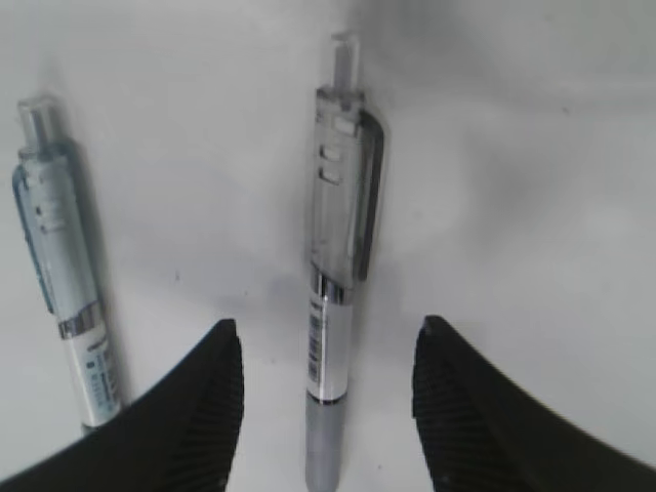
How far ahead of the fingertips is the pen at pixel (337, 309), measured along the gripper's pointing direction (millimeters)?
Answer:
10 millimeters
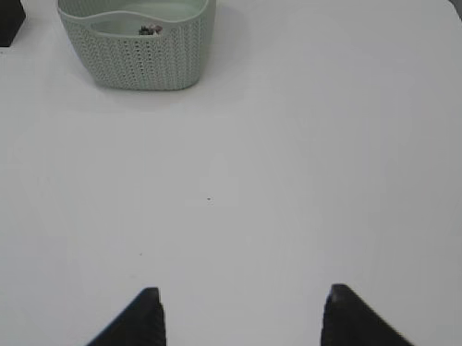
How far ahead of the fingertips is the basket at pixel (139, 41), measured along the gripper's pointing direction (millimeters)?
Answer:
369 millimeters
